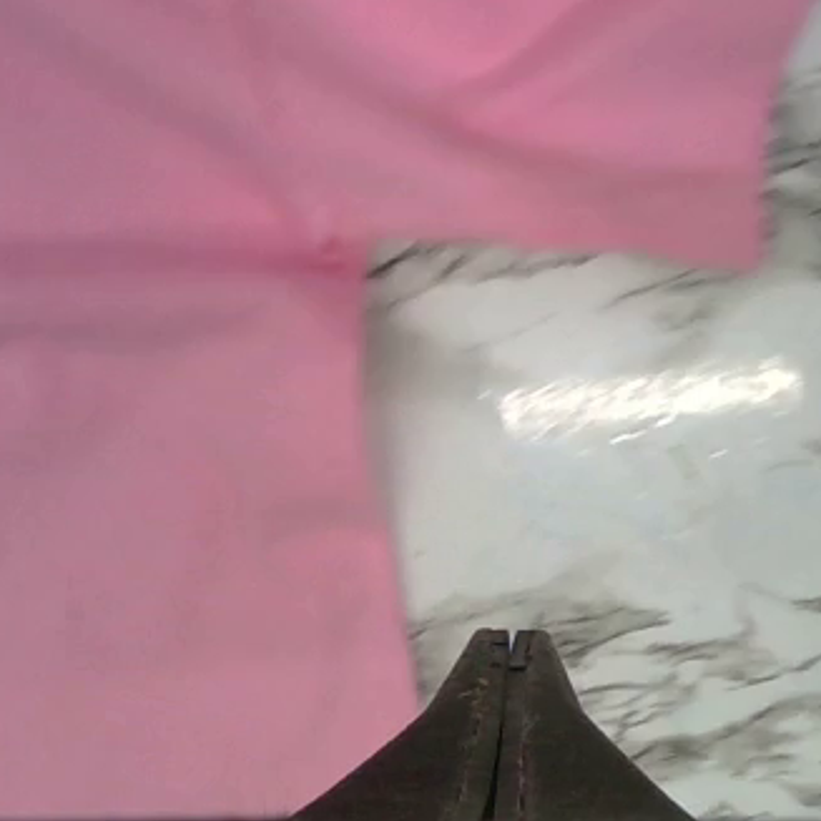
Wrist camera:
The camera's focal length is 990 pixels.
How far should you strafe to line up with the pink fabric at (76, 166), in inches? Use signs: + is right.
-3.8
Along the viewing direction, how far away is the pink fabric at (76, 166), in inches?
8.3
